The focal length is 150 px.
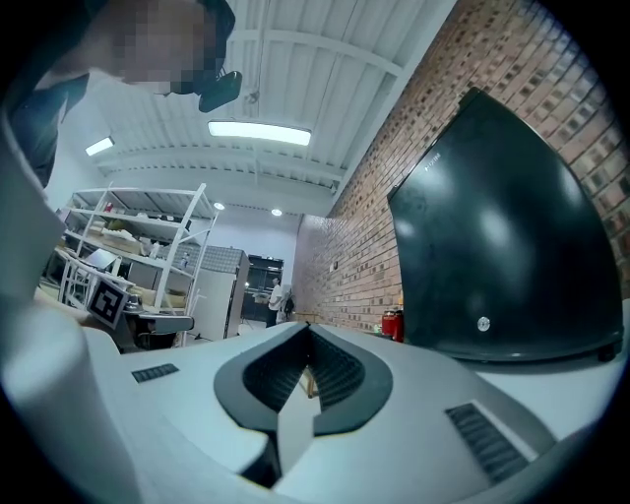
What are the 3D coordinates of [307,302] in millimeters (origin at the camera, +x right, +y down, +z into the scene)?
(-110, 1084, 3008)

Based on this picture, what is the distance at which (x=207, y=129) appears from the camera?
1.505 metres

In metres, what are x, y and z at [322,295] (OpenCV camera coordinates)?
(0.142, 0.674, 2.172)

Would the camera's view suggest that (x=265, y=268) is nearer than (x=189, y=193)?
No

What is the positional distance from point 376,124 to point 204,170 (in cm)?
278.5

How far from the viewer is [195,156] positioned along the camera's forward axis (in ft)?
5.690

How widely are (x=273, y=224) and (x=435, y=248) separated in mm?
5609

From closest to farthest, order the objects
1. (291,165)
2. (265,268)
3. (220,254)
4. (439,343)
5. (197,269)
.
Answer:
(439,343) < (197,269) < (291,165) < (220,254) < (265,268)

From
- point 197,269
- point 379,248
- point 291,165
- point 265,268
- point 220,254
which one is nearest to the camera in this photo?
point 379,248

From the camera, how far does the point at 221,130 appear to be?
1.232 metres

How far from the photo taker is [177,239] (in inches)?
45.27

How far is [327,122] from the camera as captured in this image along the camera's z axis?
149.9cm

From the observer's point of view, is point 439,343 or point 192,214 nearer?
point 439,343

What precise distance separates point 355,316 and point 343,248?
78.9 cm

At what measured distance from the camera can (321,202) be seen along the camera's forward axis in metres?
2.387

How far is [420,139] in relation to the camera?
686 mm

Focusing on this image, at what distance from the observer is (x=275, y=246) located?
5349 mm

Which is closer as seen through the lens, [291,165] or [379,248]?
[379,248]

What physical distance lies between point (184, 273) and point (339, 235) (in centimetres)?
196.1

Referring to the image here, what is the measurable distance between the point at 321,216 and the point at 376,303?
6.710ft

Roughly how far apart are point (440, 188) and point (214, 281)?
3150mm

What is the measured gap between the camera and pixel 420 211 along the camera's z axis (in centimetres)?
30.2

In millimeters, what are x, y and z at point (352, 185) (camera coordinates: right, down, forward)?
(484, -790, 1685)
